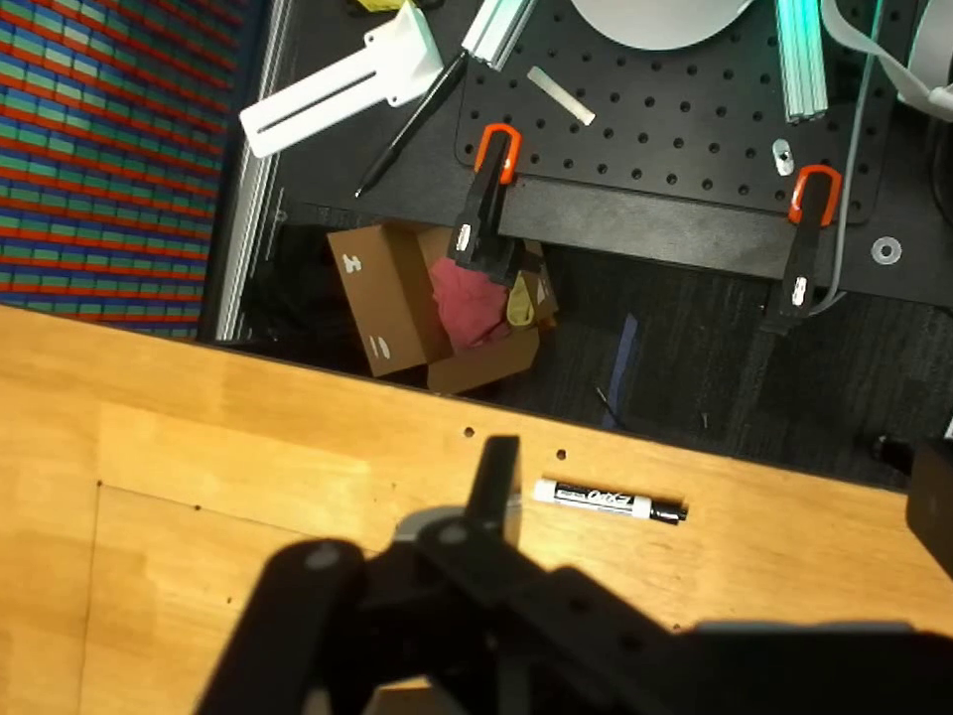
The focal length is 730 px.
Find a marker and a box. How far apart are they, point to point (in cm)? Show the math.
Marker: at (553, 493), depth ≈ 58.7 cm
Box: at (390, 251), depth ≈ 146.2 cm
Difference in the image plane ≈ 48.5 cm
Depth difference = 146.2 − 58.7 = 87.5 cm
Straight-line distance = √(difference in the image plane² + depth difference²) = √(48.5² + 87.5²) = 100.0 cm
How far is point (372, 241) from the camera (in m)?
1.457
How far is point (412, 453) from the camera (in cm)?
61.9
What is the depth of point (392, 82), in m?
0.580
